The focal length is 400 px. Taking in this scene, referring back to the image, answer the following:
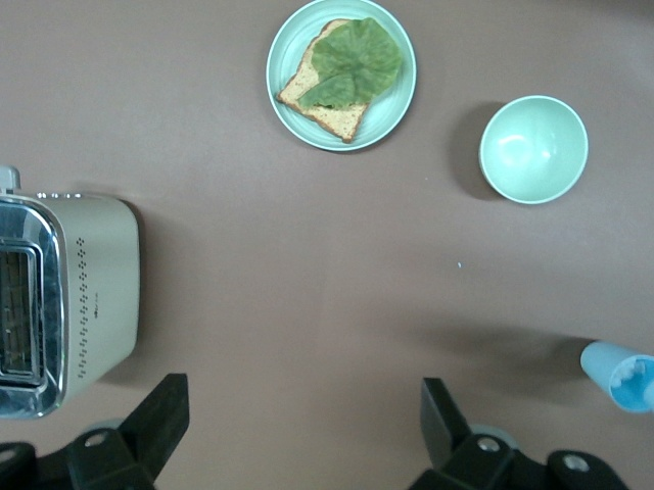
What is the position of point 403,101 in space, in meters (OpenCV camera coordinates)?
(0.098, -0.200, 0.534)

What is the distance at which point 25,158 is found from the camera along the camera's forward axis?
58.1 cm

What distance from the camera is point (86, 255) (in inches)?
17.95

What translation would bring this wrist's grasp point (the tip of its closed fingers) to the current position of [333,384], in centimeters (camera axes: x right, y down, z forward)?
(1.6, 14.6, 44.5)

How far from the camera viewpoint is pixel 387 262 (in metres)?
0.581

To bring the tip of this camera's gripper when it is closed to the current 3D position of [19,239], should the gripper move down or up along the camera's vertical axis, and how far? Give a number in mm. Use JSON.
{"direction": "up", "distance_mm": 73}

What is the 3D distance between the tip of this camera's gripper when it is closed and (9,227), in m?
0.419

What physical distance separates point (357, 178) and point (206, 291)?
0.281 meters

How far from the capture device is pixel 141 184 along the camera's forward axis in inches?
22.83

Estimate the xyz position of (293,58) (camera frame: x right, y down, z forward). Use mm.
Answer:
(-50, -260, 537)

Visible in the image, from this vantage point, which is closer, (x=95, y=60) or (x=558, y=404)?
(x=95, y=60)

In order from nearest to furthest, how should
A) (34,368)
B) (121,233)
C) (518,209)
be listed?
(34,368), (121,233), (518,209)

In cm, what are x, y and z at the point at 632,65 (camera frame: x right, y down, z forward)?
(40.9, -24.9, 53.3)

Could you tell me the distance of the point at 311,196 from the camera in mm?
573

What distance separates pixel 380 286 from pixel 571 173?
29.4 centimetres

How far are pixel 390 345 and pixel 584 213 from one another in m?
0.336

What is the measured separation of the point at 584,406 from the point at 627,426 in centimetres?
7.3

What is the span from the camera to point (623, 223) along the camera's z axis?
56.0cm

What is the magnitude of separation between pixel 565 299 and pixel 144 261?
628 mm

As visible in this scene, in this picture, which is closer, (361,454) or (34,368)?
(34,368)

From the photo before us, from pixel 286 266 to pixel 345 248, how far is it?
9.2 centimetres

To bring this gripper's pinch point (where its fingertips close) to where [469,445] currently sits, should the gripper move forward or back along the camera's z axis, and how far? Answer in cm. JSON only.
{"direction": "back", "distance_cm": 5.9}

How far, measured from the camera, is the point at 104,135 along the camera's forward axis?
572 mm

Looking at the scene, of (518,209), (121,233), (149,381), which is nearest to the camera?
(121,233)

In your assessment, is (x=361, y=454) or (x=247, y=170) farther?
(x=361, y=454)

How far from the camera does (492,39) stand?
1.755 ft

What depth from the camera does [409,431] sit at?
0.614m
